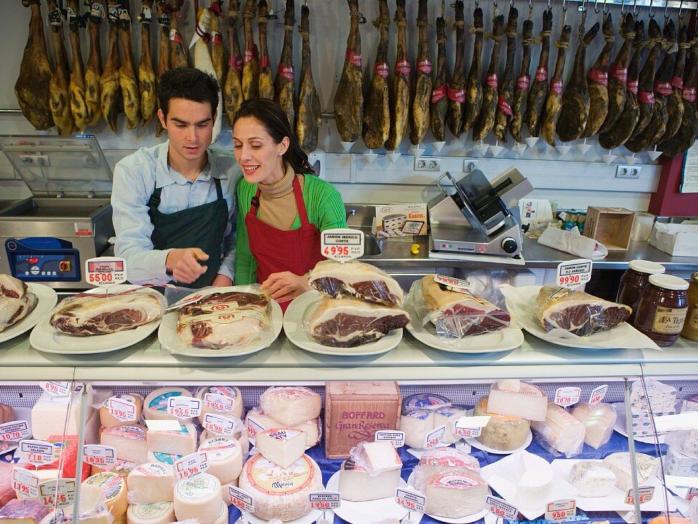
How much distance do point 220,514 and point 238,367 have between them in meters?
0.57

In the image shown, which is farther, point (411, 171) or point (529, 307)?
point (411, 171)

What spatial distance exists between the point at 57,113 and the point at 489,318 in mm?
3830

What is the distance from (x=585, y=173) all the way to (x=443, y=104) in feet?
5.21

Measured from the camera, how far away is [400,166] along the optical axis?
4558 mm

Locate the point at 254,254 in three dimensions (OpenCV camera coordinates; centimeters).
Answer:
(-52, -4, 275)

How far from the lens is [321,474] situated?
1.75 meters

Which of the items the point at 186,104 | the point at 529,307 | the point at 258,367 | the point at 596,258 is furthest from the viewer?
the point at 596,258

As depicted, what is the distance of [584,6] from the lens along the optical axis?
414cm

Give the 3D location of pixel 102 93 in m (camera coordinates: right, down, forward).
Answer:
(-1.93, -1.32, 3.91)

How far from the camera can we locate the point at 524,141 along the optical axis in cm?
451

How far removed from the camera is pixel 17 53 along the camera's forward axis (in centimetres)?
409

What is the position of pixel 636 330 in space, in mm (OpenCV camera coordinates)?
(895, 214, 1583)

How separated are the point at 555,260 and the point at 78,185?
3770 millimetres

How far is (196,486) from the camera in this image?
64.5 inches

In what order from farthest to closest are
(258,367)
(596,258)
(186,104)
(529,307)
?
(596,258) > (186,104) > (529,307) > (258,367)

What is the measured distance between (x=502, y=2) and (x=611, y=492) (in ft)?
12.8

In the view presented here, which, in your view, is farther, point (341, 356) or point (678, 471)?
point (678, 471)

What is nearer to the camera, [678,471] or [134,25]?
[678,471]

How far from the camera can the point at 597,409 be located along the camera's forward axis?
1.88 metres

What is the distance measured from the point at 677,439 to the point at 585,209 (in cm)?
337

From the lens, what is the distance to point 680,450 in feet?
6.07

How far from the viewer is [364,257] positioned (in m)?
3.75
